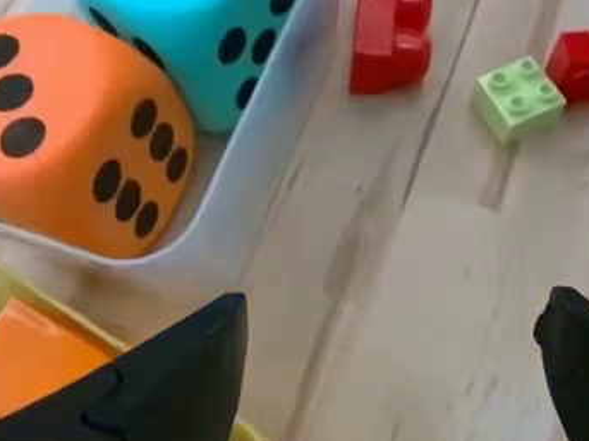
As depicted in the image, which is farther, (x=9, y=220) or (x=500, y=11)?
(x=500, y=11)

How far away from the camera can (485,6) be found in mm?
308

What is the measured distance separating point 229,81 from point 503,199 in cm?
13.9

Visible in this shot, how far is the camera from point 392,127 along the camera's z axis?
283mm

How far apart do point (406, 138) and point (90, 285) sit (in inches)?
6.65

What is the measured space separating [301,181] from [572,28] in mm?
174

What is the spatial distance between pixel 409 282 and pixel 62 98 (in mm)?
159

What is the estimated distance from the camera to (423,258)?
0.830 feet

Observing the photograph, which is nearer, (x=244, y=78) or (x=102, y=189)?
(x=102, y=189)

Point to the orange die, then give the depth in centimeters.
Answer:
(55, 134), 20.1 centimeters

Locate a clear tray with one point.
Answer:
[277, 91]

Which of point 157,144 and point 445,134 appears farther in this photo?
point 445,134

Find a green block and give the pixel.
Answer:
(519,95)

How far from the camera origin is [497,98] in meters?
0.260

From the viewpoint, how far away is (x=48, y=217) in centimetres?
20.1

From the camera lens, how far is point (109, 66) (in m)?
0.213

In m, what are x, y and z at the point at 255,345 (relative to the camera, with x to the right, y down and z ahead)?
(-0.017, 0.055, 0.247)

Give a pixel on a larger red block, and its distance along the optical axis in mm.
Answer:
[387, 28], 271 mm

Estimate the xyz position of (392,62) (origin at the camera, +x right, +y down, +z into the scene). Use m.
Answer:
(0.049, -0.078, 0.270)

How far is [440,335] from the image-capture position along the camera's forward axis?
0.238m

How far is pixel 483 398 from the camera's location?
0.225 m
